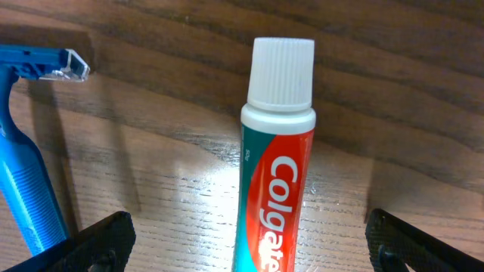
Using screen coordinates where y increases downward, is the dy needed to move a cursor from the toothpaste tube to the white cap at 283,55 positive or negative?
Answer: negative
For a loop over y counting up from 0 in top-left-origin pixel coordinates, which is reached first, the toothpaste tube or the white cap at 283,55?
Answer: the white cap
